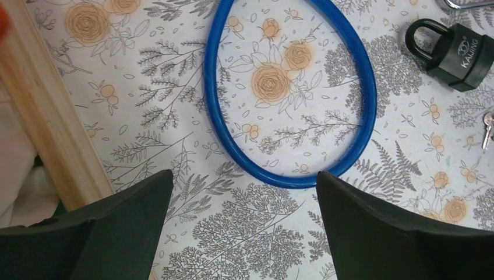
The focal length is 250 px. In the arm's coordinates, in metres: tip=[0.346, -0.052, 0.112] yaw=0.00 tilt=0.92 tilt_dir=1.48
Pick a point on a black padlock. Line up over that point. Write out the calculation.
Black padlock: at (460, 58)
Where the gripper would land: (232, 165)
Gap right in the image ~ 0.227 m
Gap up in the image ~ 0.109 m
Image right, in the arm's axes = (cos(yaw), sin(yaw)) = (cos(0.00), sin(0.00)) = (1.000, 0.000)
Image up, in the arm's axes = (-sin(yaw), cos(yaw)) = (0.000, 1.000)
Move = gap right * image right + gap up * image up = 0.227 * (1.000, 0.000) + 0.109 * (0.000, 1.000) = (0.227, 0.109) m
New position = tip + move = (0.346, -0.052) + (0.227, 0.109) = (0.573, 0.057) m
Distance to move = sqrt(0.227**2 + 0.109**2) = 0.252 m
Lined up already (within 0.02 m)? 0.252 >= 0.02, so no
